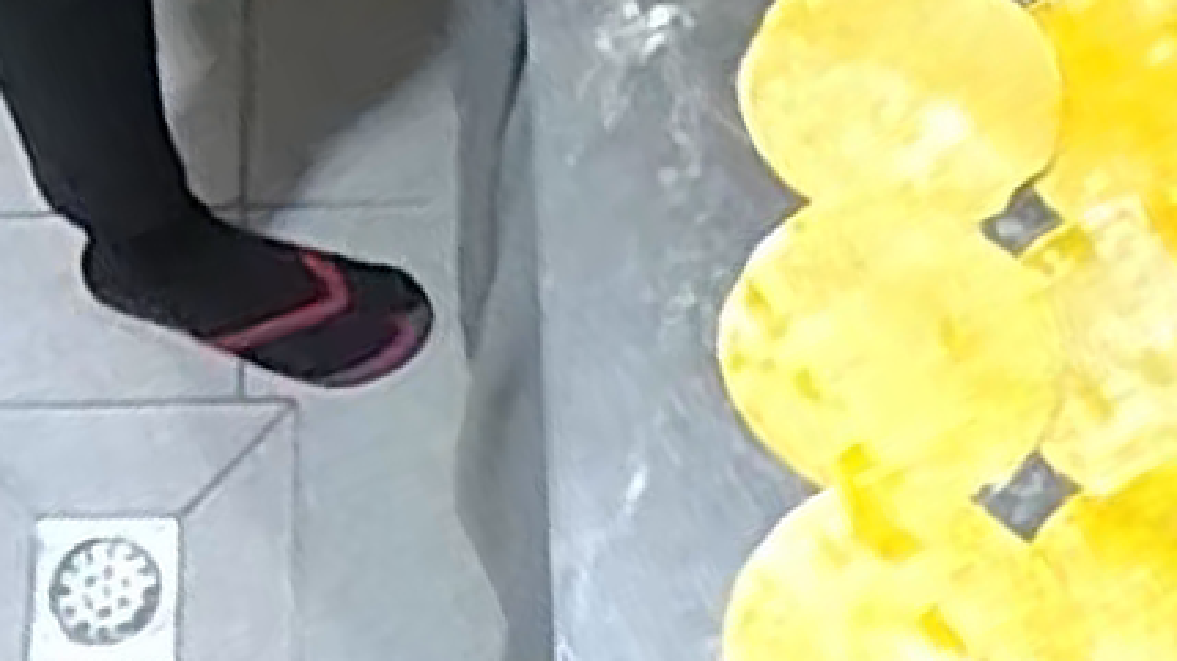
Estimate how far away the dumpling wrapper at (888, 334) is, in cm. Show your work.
Edge pixels: (716, 351), (1061, 351)
Real span ≈ 9.1 cm
Span in pixels = 1061 - 716 = 345 px
Focal length ≈ 2030 px
Depth = focal length · real span / span in pixels = 2030 · 9.1 / 345 = 53.5 cm
